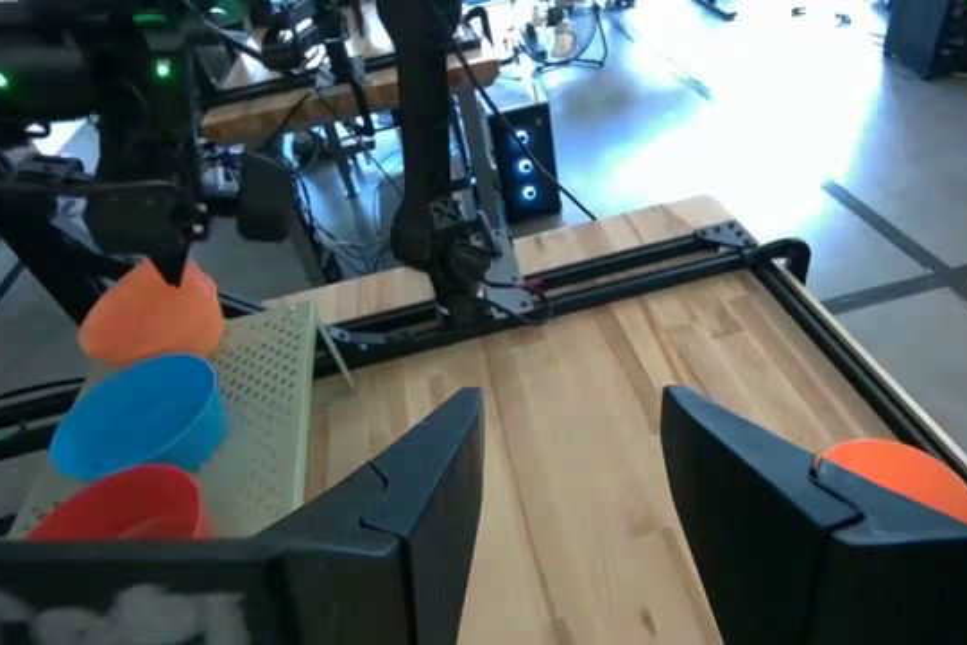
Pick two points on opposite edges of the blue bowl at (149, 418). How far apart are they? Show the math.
True size: about 12.5 cm
Edges: (60, 423), (222, 409)
Size in the image = sqrt((222 - 60)^2 + (423 - 409)^2) = 163 px
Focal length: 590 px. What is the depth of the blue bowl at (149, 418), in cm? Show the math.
Distance from the camera = focal length * true size / size in the image = 590 * 12.5 / 163 = 45.2 cm
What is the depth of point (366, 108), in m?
1.494
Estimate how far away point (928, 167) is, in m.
2.387
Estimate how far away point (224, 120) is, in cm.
145.8
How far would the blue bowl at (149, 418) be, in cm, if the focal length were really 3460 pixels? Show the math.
Distance from the camera = focal length * true size / size in the image = 3460 * 12.5 / 163 = 265.3 cm
